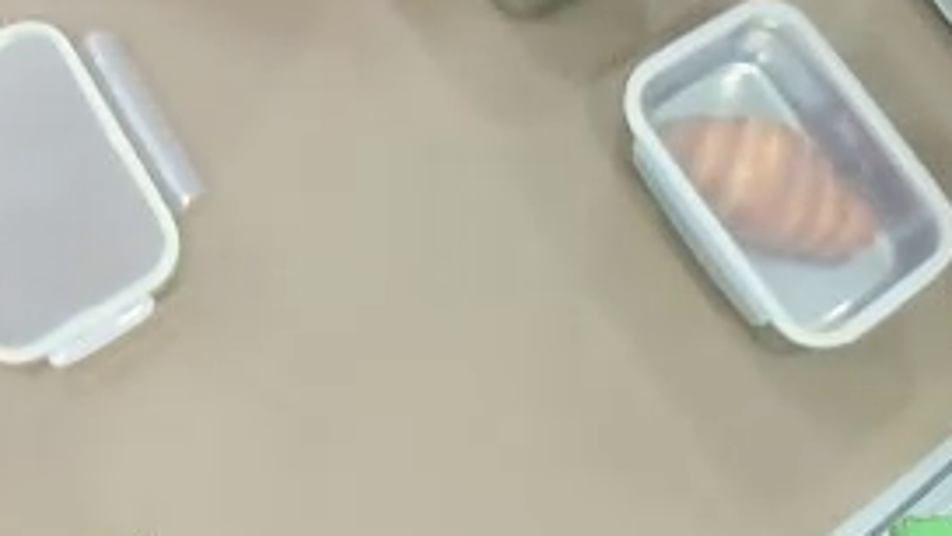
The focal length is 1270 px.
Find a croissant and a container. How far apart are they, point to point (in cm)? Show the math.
Croissant: pixel (771, 183), depth: about 75.0 cm
Container: pixel (754, 61), depth: about 75.9 cm
Offset across the image: about 7.5 cm
Depth offset = 75.9 - 75.0 = 0.9 cm
Straight-line distance = sqrt(offset across the image^2 + depth offset^2) = sqrt(7.5^2 + 0.9^2) = 7.6 cm
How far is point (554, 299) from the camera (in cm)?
70.9
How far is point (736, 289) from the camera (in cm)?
70.8
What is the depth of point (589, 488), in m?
0.677
